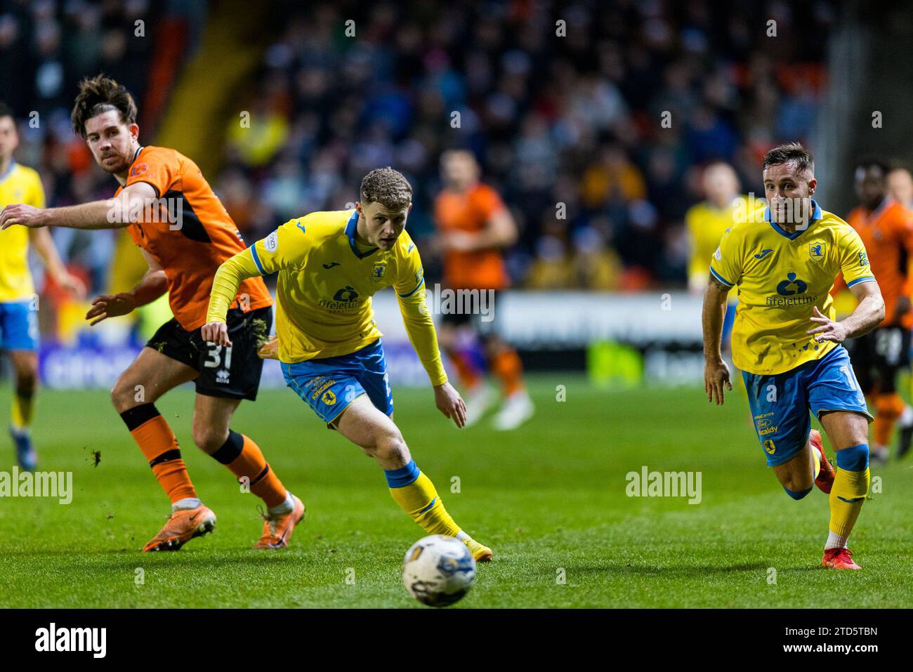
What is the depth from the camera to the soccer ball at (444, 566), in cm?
957.8
